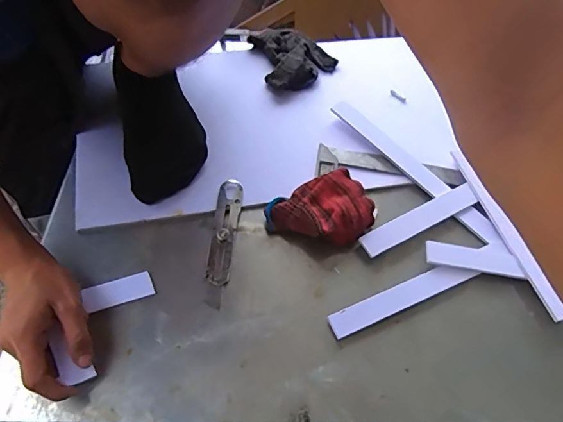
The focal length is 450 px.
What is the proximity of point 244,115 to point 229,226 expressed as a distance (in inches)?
8.05

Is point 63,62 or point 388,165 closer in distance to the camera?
point 63,62

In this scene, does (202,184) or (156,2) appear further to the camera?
(202,184)

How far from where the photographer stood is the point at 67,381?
39.1 cm

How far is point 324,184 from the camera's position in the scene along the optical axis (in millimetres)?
529

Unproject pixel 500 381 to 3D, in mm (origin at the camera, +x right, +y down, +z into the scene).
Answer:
(264, 205, 546)

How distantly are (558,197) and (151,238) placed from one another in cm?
39.9

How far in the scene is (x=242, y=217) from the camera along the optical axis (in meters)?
0.535

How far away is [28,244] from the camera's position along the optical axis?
0.428 meters

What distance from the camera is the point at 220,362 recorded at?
1.469ft

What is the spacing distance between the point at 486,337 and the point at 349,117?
331mm

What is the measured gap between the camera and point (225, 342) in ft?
1.509

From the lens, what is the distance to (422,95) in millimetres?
644

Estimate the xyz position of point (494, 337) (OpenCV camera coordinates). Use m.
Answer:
(0.264, 0.157, 0.563)

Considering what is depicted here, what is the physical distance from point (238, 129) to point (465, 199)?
32.2 centimetres

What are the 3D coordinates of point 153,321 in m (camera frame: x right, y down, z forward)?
(-0.128, 0.111, 0.454)

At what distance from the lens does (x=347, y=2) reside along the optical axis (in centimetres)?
118.4

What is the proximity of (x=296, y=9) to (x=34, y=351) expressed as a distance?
113.6 cm

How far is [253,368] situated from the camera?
450mm

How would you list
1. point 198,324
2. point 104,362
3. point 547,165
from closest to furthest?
point 547,165, point 104,362, point 198,324

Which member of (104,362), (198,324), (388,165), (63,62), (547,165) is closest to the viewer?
(547,165)

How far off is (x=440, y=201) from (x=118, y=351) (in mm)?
400

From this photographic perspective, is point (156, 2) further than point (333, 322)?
No
